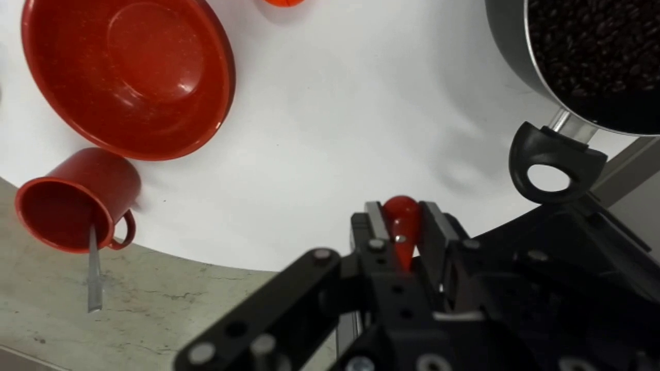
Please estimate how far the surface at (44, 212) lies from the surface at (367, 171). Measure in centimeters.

around 35.2cm

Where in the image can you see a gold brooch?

I can't spot any gold brooch.

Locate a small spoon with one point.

(403, 226)

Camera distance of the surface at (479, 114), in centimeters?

around 39.4cm

